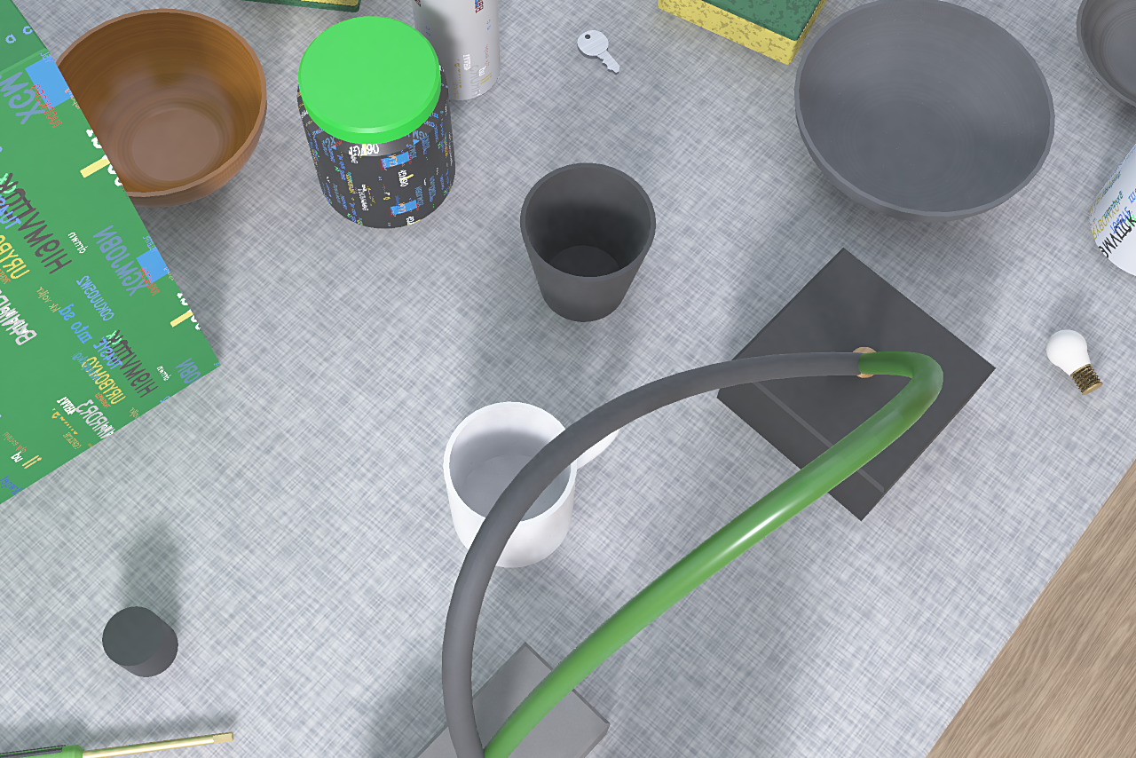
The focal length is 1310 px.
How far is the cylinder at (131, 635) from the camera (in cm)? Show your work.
Physical size ≈ 4.0 cm
Endpoints: (110, 619), (170, 664)
Size in pixels = √((170 - 110)² + (664 - 619)²) = 75 px
Distance from the camera = focal length × physical size / size in pixels = 1310 × 4.0 / 75 = 69.9 cm
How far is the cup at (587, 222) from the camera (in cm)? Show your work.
Physical size ≈ 9.0 cm
Endpoints: (569, 165), (616, 308)
Size in pixels = √((616 - 569)² + (308 - 165)²) = 151 px
Distance from the camera = focal length × physical size / size in pixels = 1310 × 9.0 / 151 = 78.1 cm
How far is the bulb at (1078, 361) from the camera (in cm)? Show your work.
Physical size ≈ 4.1 cm
Endpoints: (1053, 334), (1101, 385)
Size in pixels = √((1101 - 1053)² + (385 - 334)²) = 70 px
Distance from the camera = focal length × physical size / size in pixels = 1310 × 4.1 / 70 = 76.7 cm
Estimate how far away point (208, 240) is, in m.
0.82
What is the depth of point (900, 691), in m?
0.72
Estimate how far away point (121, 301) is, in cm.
66.7
